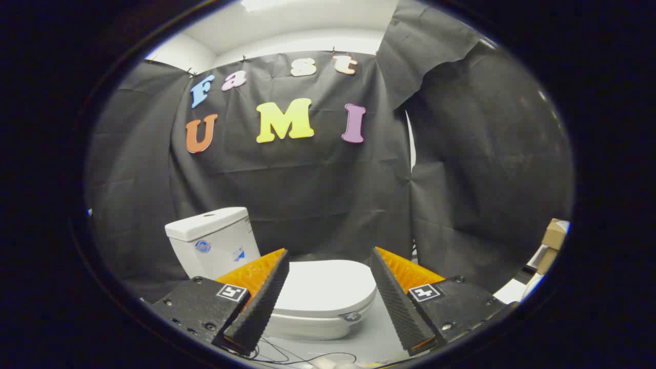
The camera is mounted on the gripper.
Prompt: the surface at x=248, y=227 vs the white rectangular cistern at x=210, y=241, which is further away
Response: the surface at x=248, y=227

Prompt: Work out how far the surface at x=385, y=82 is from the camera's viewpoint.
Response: 94.4 cm

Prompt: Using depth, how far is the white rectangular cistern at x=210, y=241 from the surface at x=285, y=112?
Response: 97.8 cm

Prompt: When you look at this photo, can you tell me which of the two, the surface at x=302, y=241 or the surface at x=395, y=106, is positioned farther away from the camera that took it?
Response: the surface at x=302, y=241

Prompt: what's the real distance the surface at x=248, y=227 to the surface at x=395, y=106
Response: 116.8 cm

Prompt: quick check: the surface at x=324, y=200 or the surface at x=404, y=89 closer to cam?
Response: the surface at x=404, y=89

